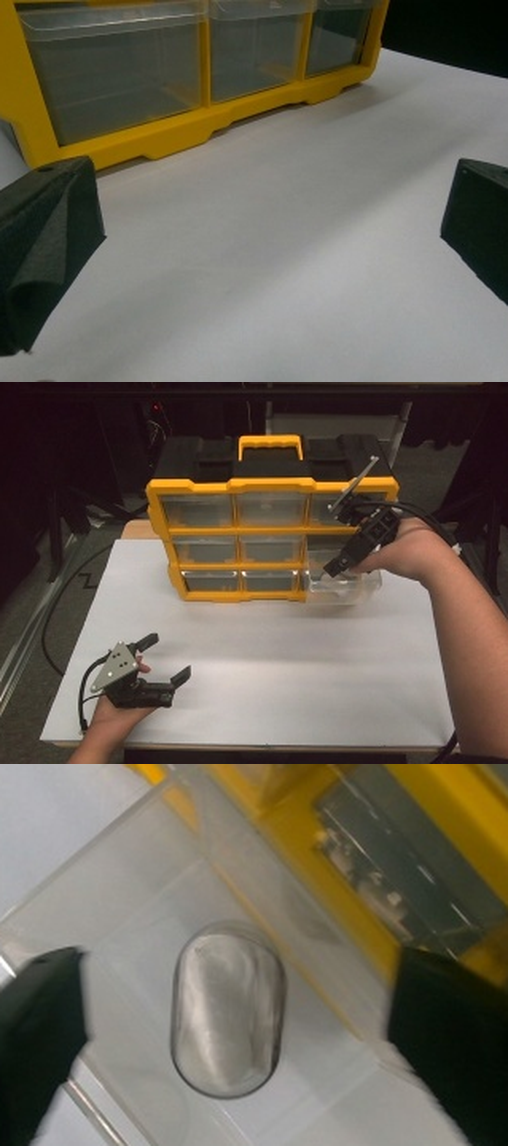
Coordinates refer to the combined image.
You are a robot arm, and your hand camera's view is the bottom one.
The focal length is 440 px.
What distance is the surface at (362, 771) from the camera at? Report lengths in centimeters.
about 19.7 centimeters
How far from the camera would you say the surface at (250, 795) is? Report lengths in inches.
about 7.4 inches
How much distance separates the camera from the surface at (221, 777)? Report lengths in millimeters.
about 195 millimeters
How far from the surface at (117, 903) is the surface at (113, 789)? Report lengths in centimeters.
about 8.4 centimeters
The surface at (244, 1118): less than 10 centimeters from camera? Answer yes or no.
no
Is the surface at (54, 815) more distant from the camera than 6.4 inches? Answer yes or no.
yes
